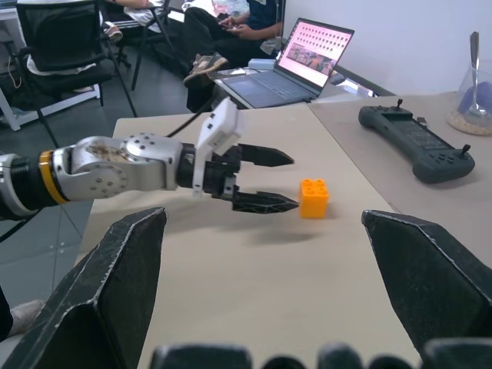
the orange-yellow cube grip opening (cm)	4
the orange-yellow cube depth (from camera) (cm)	36
